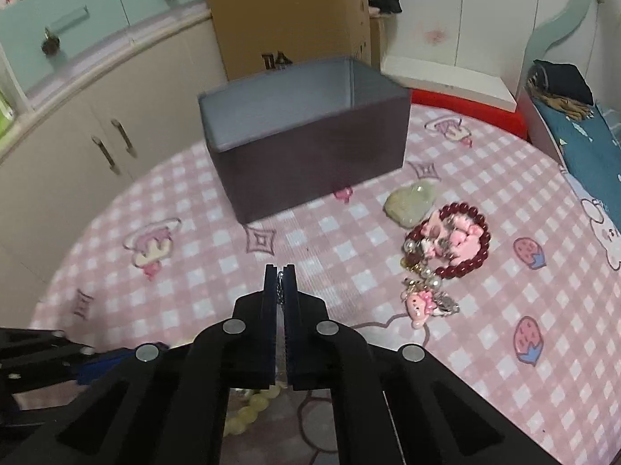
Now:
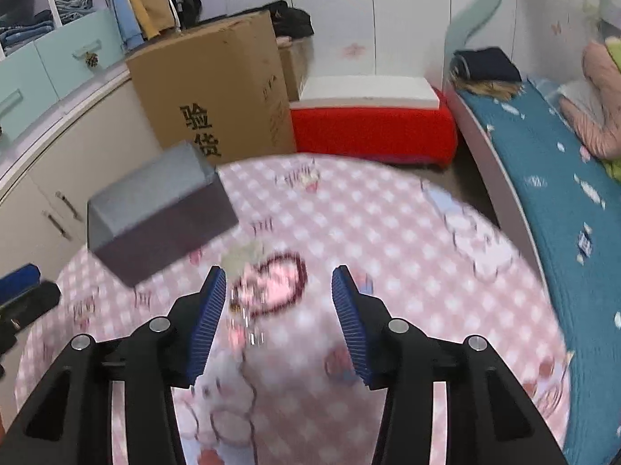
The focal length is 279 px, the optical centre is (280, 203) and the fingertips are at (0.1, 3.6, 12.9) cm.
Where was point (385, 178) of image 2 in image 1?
[529, 150]
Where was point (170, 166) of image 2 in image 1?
[315, 77]
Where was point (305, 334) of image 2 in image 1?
[493, 303]
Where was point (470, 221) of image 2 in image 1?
[599, 211]
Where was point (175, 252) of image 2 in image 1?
[314, 183]
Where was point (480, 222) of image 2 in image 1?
[605, 214]
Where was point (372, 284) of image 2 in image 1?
[543, 254]
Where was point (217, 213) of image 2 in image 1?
[387, 139]
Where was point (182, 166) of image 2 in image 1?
[339, 76]
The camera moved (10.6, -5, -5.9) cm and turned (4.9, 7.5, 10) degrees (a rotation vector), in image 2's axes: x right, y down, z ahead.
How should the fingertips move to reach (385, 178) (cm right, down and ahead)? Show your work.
Same point in image 1: (529, 150)
Lens distortion: too large to triangulate
Estimated depth ≈ 29.8 cm
Right of the camera ≈ 11.9 cm
Down from the camera ≈ -2.9 cm
Offset = (right, down, depth) - fingertips = (11.9, -2.9, 29.8) - (0.1, 3.6, 12.9) = (11.8, -6.5, 16.9) cm
Between the fingers? no
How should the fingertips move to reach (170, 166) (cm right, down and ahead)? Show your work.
Same point in image 1: (315, 77)
Lens distortion: too large to triangulate
Estimated depth ≈ 28.7 cm
Right of the camera ≈ -12.1 cm
Down from the camera ≈ -4.0 cm
Offset = (right, down, depth) - fingertips = (-12.1, -4.0, 28.7) - (0.1, 3.6, 12.9) = (-12.2, -7.6, 15.8) cm
Between the fingers? no
